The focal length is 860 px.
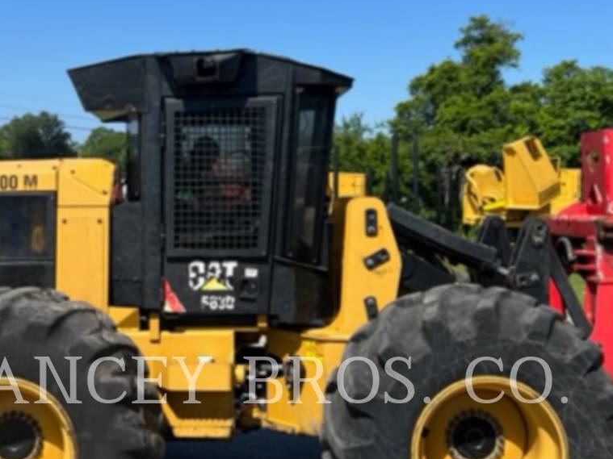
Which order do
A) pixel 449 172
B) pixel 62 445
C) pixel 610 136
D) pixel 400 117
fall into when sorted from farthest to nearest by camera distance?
pixel 400 117
pixel 449 172
pixel 610 136
pixel 62 445

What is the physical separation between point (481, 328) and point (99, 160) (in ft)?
7.76

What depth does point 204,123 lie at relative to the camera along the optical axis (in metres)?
4.72

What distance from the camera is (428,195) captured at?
660 inches

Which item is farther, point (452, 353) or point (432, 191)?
point (432, 191)

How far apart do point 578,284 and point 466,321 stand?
10.8 m

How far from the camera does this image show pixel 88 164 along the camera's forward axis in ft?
16.2

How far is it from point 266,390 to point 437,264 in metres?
1.48

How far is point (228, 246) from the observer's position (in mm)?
4814

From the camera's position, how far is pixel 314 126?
492 centimetres

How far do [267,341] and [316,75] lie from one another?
1.59 m

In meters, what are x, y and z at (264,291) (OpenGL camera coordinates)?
(-0.24, -0.35, -4.85)

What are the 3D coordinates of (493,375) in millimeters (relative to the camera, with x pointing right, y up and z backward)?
(931, -725, -4475)

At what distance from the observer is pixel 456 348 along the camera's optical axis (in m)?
4.44

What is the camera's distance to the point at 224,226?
4.79 m

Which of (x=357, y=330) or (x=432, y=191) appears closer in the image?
(x=357, y=330)

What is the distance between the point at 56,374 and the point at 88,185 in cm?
120

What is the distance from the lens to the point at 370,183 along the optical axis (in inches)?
249

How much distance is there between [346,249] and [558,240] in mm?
1572

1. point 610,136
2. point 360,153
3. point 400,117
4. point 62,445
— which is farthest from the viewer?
point 400,117

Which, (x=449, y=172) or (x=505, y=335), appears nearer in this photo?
(x=505, y=335)

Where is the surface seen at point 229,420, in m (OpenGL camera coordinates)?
(-0.43, -1.06, -4.87)

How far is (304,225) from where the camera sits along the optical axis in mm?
4940
